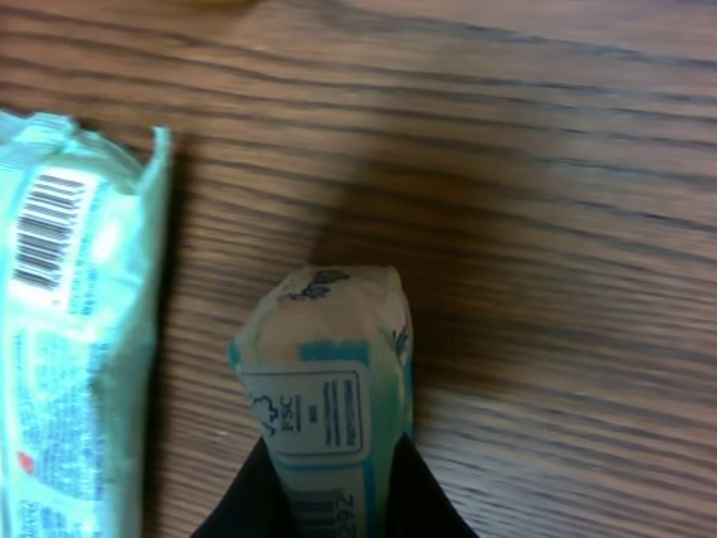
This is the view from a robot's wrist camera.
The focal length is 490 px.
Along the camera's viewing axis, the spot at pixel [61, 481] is 112 mm out.
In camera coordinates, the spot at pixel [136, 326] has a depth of 109 mm.
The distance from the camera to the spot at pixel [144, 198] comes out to 99 mm.
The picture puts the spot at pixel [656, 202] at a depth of 98 mm.
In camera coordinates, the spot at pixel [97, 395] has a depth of 106 mm.
